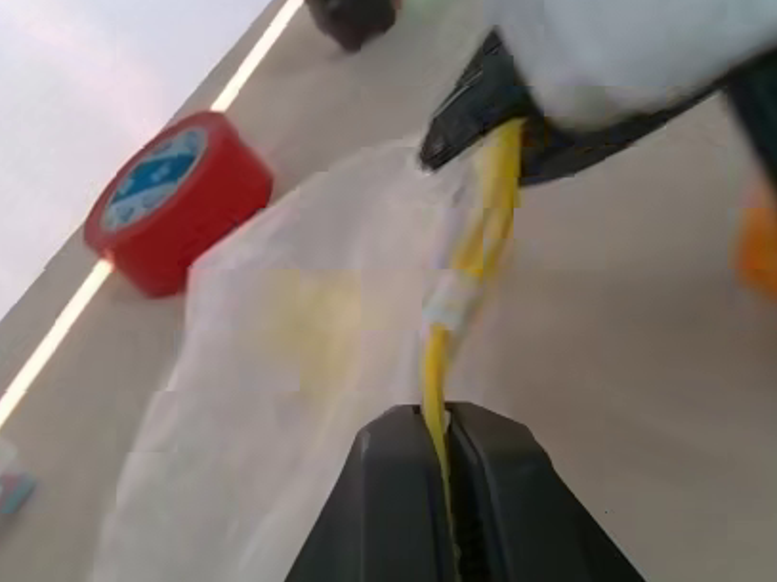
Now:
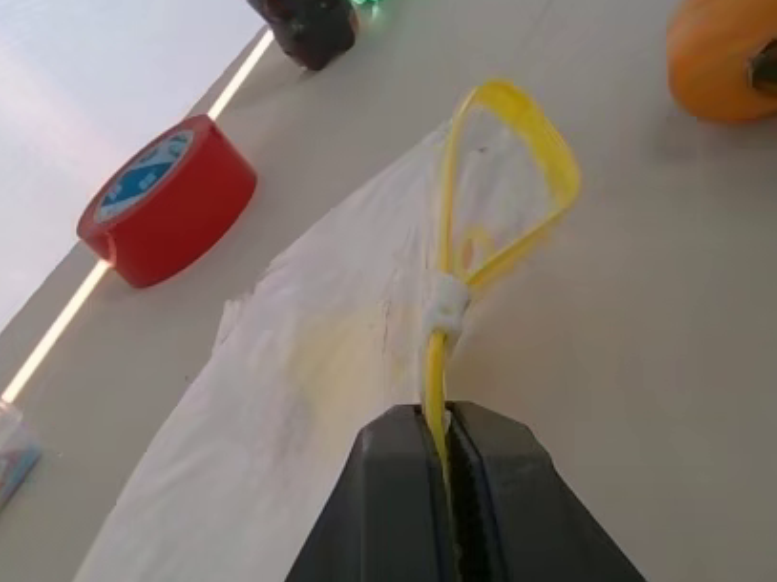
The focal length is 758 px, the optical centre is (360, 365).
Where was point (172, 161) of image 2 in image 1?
[188, 160]
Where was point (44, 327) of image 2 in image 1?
[57, 308]
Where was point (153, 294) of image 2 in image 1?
[165, 304]
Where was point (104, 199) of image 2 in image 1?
[114, 194]
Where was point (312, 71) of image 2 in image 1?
[346, 51]
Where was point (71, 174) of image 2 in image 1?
[98, 111]
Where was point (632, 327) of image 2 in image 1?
hidden
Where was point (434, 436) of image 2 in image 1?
on the gripper
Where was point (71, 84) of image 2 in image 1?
[99, 13]
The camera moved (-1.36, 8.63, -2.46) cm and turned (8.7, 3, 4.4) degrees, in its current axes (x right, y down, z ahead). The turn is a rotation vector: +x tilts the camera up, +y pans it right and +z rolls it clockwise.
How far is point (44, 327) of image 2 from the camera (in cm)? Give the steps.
In image 1: (57, 308)
Lens distortion: small
Without the rotation = (57, 308) rotated by (-8.7, -3, -4.4) degrees = (10, 449)
Parallax in y = 449 − 327 = 122 px
Pixels from centre = 449 − 365 = 84 px
Depth = (focal length × move down − pixels from centre × move ahead) ÷ parallax = (758 × 8.63 − 84 × (-2.46)) ÷ 122 = (6541.54 − (-206.64)) ÷ 122 = 6748.18 ÷ 122 = 55.3 cm
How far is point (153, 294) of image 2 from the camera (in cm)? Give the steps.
In image 1: (165, 304)
Lens distortion: small
Without the rotation = (165, 304) rotated by (-8.7, -3, -4.4) degrees = (122, 436)
Parallax in y = 436 − 294 = 142 px
Pixels from centre = 436 − 365 = 71 px
Depth = (focal length × move down − pixels from centre × move ahead) ÷ parallax = (758 × 8.63 − 71 × (-2.46)) ÷ 142 = (6541.54 − (-174.66)) ÷ 142 = 6716.2 ÷ 142 = 47.3 cm
